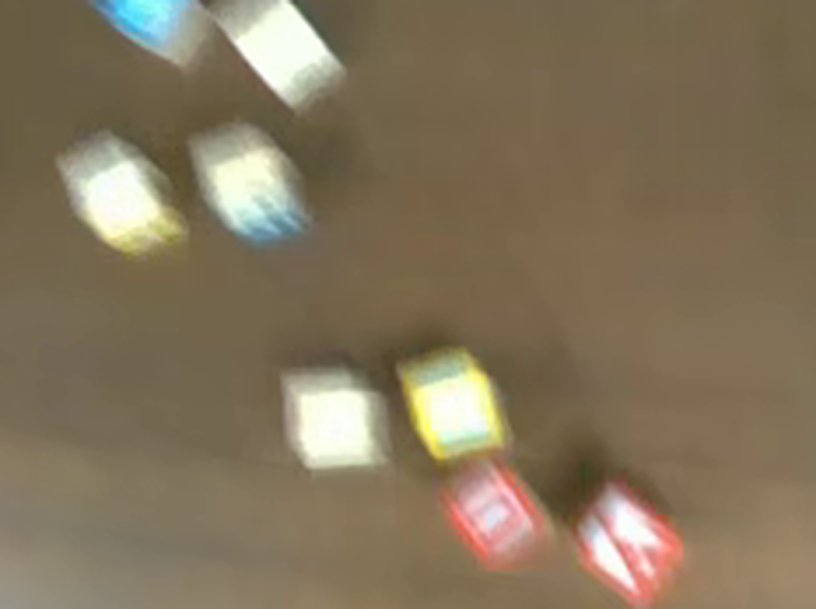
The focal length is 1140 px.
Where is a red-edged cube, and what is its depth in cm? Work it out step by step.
Position in the image: (632, 547)
Endpoints: (589, 507), (666, 584)
Span in the image = sqrt((666 - 589)^2 + (584 - 507)^2) = 109 px
True span ≈ 4.5 cm
Depth = focal length * true span / span in the image = 1140 * 4.5 / 109 = 47.1 cm
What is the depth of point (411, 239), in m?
0.51
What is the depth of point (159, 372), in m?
0.53
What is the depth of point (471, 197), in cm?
50.3
